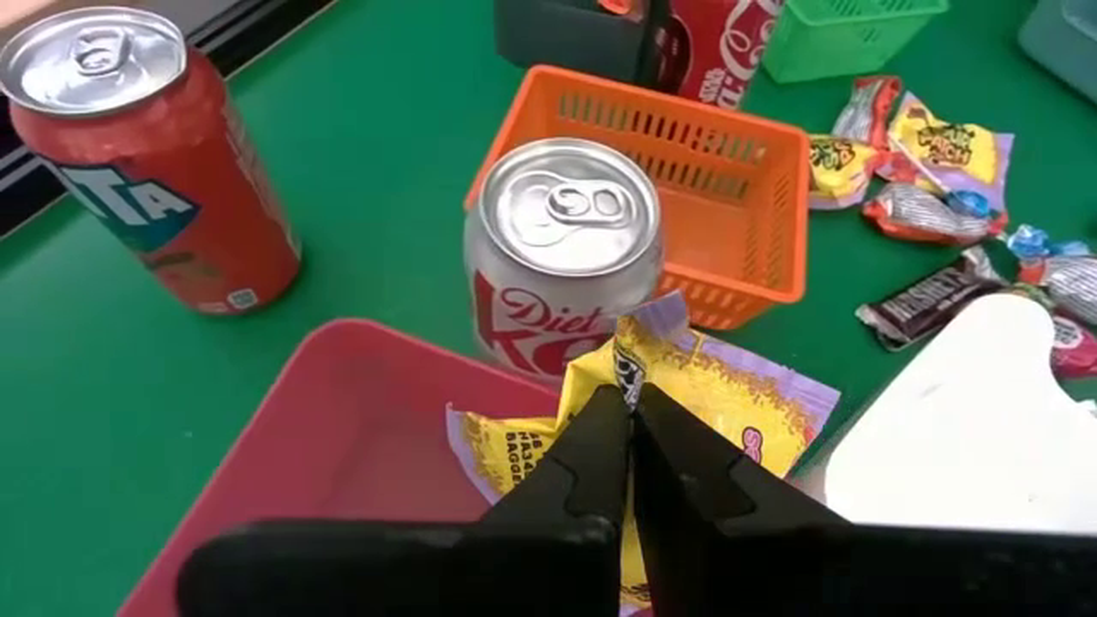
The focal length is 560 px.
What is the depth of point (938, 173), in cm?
35.2
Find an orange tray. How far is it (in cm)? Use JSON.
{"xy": [722, 156], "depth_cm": 30.8}
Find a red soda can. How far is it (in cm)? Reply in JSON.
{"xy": [124, 113], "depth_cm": 17.8}
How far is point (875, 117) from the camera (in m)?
0.357
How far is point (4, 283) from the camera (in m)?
0.272
